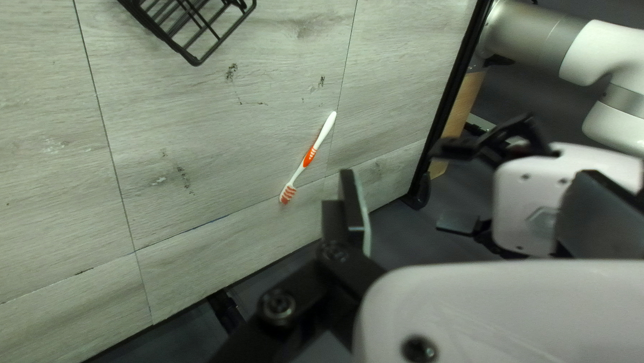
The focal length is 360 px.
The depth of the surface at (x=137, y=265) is 45.2 cm.
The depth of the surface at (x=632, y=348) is 6.6 cm.
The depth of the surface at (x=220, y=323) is 66.4 cm.
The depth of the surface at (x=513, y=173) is 31.0 cm.
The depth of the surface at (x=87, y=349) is 47.5 cm.
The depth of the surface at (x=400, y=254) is 77.6 cm.
